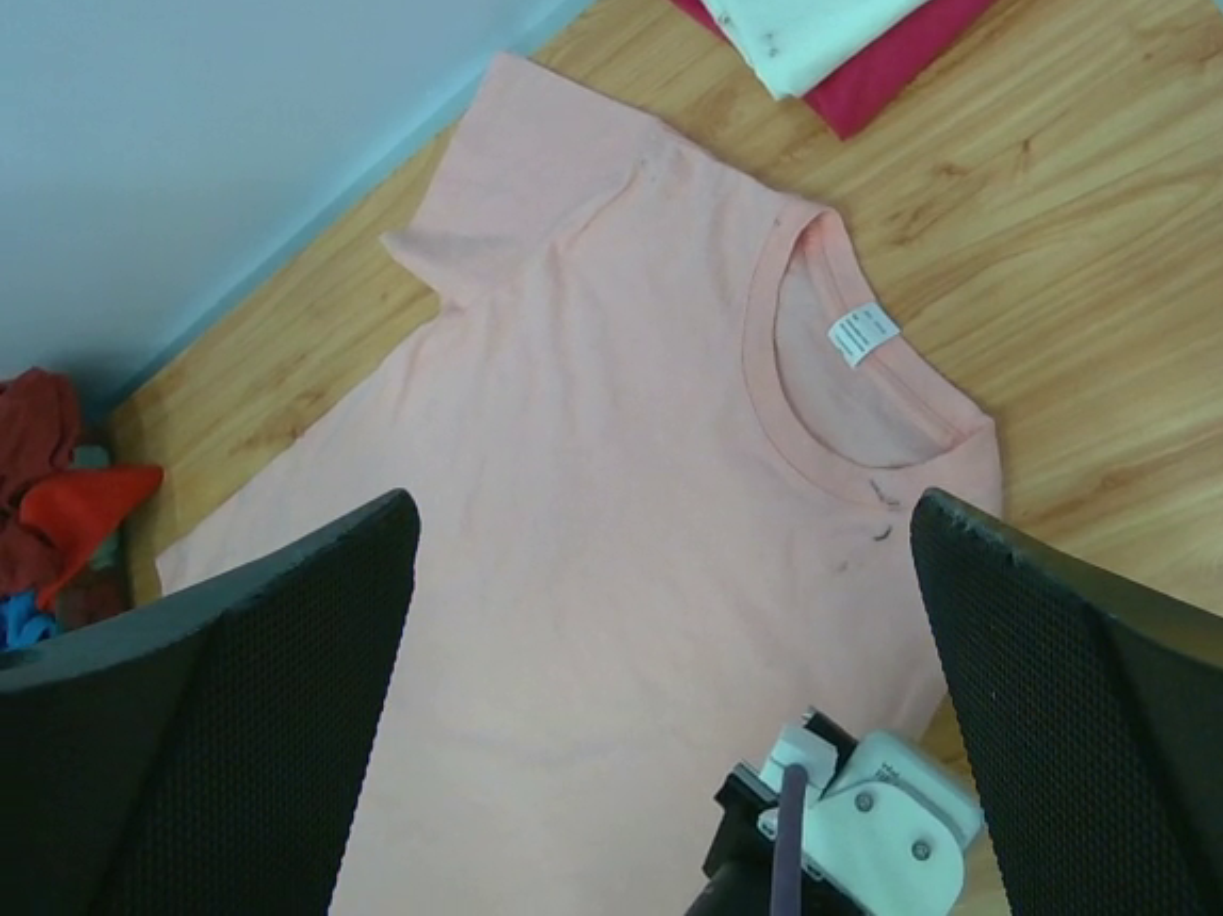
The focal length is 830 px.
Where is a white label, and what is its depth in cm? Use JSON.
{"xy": [863, 329], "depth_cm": 44.8}
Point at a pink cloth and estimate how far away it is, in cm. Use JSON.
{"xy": [855, 94], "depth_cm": 44.7}
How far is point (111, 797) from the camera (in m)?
0.068
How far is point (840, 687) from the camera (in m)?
0.432
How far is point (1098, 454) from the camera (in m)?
0.388
